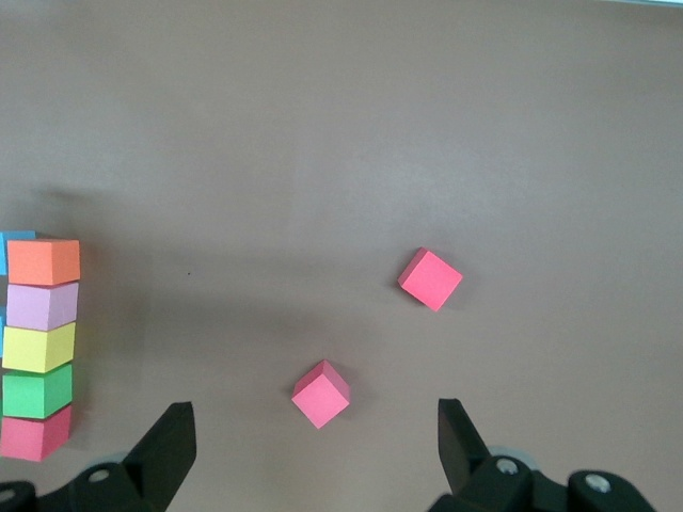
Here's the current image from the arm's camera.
- What is the depth value of the spot at (x=597, y=369)?
- 62.2 centimeters.
- Estimate the real-world distance between the spot at (x=16, y=393) and the spot at (x=322, y=58).
- 65.1 centimeters.
- Please tell me the depth of the spot at (x=443, y=462) as seen from the camera.
- 15.4 centimeters.
- How much distance separates the camera from the spot at (x=264, y=271)?
- 62.2 centimeters.
